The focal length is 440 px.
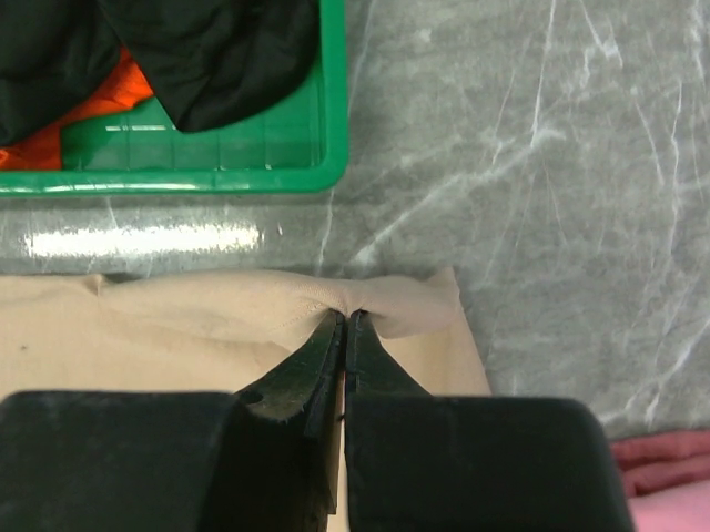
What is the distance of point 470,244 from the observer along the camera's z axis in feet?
0.91

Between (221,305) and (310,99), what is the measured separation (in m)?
0.13

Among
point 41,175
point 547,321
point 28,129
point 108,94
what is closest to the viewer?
point 41,175

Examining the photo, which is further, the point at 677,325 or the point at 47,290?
the point at 677,325

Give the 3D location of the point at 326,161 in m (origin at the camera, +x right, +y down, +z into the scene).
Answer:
(-0.018, -0.049, 0.208)

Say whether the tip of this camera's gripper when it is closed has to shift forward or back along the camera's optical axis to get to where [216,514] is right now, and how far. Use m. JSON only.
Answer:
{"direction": "back", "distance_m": 0.117}

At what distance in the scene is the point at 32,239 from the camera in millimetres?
260

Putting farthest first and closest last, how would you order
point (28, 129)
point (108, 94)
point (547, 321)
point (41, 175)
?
1. point (547, 321)
2. point (108, 94)
3. point (28, 129)
4. point (41, 175)

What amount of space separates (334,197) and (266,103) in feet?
0.22

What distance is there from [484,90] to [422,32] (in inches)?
2.07

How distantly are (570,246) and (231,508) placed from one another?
0.29 m

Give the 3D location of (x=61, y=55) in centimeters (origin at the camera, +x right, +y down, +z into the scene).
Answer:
(-16.0, -11.0, 22.9)

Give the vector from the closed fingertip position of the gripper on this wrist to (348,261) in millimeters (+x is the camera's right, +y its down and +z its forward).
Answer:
(-4, -20, 123)

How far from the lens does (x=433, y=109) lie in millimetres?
271

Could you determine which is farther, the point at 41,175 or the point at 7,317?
the point at 7,317

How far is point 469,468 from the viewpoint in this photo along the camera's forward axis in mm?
30

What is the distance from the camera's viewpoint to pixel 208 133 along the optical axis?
0.860 ft

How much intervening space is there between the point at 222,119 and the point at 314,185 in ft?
0.30

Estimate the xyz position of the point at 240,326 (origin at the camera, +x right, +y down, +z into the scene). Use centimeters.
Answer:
(-6.6, 3.3, 23.2)

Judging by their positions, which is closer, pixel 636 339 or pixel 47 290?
pixel 47 290

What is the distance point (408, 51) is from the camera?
269 millimetres

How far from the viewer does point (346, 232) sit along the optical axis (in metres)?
0.27

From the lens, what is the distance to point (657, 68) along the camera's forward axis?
279 millimetres

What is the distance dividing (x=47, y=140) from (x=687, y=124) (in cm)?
39.5

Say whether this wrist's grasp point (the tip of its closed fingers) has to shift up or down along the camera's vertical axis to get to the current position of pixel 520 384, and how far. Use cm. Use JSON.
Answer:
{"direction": "down", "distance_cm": 6.0}

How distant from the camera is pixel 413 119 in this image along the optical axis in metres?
0.27

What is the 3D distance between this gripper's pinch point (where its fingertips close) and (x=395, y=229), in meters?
0.13
